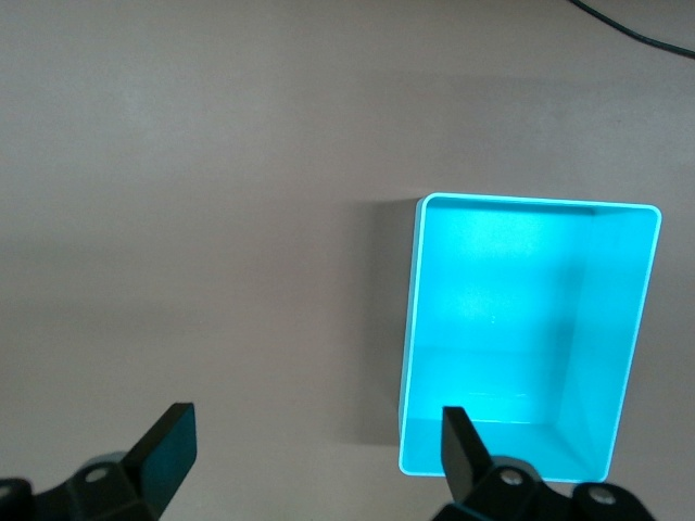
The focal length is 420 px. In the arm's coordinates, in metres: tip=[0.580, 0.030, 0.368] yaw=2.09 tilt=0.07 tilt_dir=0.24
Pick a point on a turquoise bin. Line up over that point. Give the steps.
Turquoise bin: at (529, 287)
Where the gripper would land: (343, 260)
Gap right in the picture ~ 0.226 m
Gap up in the picture ~ -0.034 m
Picture right, in the arm's axes = (cos(yaw), sin(yaw)) = (cos(2.09), sin(2.09)) = (-0.496, 0.868)
Picture up, in the arm's axes = (-sin(yaw), cos(yaw)) = (-0.868, -0.496)
Move = gap right * picture right + gap up * picture up = 0.226 * (-0.496, 0.868) + (-0.034) * (-0.868, -0.496) = (-0.083, 0.213) m
Target = tip + move = (0.580, 0.030) + (-0.083, 0.213) = (0.497, 0.243) m
Distance to move = sqrt((-0.083)**2 + 0.213**2) = 0.229 m
Lined up before moving (within 0.02 m)? 0.229 >= 0.02, so no
